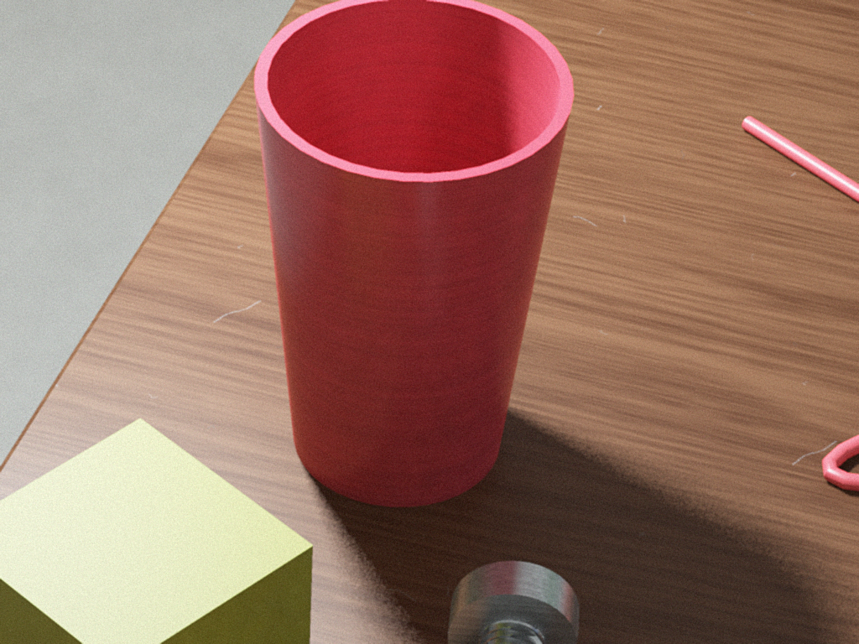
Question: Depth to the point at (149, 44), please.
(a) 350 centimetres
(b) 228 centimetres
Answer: b

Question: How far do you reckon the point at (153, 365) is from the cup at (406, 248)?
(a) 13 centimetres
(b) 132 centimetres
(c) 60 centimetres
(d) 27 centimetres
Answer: a

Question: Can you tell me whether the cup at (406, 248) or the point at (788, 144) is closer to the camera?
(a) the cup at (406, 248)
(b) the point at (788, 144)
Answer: a

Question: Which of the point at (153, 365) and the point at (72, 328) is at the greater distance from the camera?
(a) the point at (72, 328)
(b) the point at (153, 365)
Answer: a

